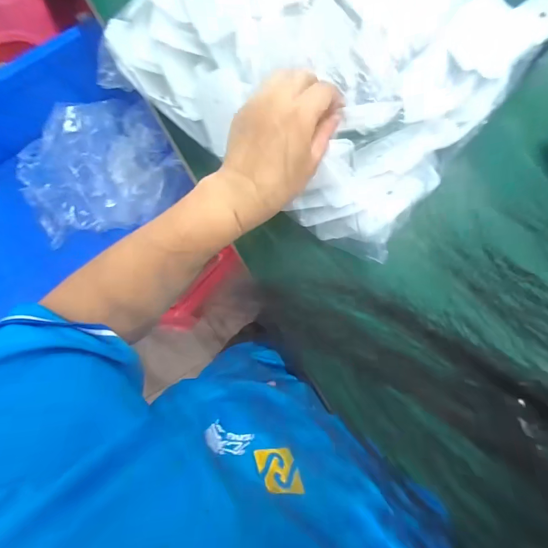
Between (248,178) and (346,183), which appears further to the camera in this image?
(346,183)

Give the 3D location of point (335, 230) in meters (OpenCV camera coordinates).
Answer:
(0.060, -0.043, 0.317)

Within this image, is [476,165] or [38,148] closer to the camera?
[476,165]

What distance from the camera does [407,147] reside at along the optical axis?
296 millimetres

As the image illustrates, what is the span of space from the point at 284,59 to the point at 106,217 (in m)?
0.427

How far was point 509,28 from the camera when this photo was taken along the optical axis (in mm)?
280

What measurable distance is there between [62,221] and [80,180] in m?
0.097

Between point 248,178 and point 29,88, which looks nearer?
point 248,178

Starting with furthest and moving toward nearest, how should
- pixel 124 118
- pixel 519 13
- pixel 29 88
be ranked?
pixel 29 88
pixel 124 118
pixel 519 13

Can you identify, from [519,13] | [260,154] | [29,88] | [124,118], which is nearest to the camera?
[260,154]

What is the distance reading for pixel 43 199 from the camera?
0.575m

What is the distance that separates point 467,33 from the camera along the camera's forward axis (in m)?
0.276

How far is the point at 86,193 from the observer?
0.581 m

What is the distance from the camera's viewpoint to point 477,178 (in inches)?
12.97

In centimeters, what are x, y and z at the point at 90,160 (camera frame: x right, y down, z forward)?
(-31.9, -20.2, 59.1)

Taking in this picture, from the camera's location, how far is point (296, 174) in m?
0.235

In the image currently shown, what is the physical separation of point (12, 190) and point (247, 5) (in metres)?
0.626

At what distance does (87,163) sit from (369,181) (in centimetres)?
50.6

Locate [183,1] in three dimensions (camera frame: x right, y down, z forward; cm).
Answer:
(-7.6, -23.2, 27.4)

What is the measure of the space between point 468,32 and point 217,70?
0.225 m

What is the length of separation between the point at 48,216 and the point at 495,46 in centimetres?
69.1

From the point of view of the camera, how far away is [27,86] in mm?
586

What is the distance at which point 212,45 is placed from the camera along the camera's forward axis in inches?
10.95
